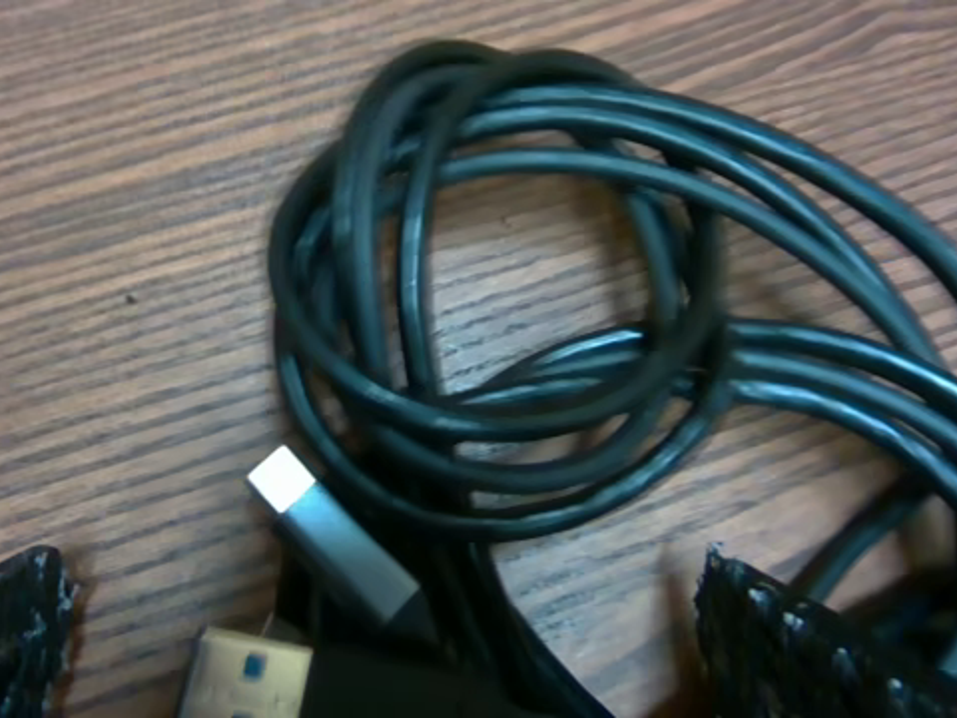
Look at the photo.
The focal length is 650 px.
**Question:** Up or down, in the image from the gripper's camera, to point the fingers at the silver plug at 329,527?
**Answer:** up

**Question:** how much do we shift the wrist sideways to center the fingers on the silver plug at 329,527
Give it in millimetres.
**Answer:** 8 mm to the left

